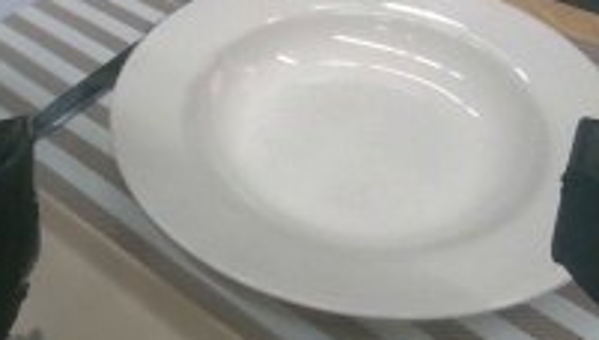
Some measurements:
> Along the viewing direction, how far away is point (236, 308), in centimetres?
Around 24.3 centimetres.
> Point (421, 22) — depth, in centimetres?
Close to 33.2 centimetres.
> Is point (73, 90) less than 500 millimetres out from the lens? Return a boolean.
true
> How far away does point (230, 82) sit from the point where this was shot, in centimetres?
Its depth is about 31.0 centimetres.
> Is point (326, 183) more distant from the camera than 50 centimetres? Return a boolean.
false
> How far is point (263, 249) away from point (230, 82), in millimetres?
Estimated: 110 millimetres.
